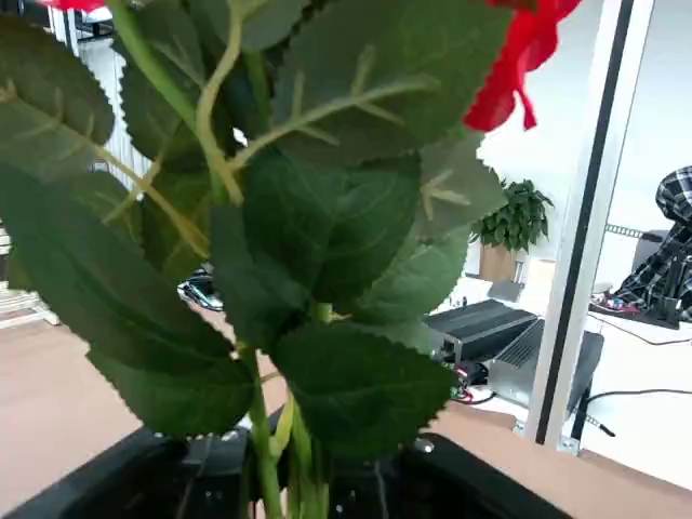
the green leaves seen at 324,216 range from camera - 6.9 centimetres
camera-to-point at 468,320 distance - 79.4 centimetres
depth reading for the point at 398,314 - 8.9 centimetres
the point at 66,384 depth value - 60.4 centimetres
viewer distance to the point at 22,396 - 56.9 centimetres
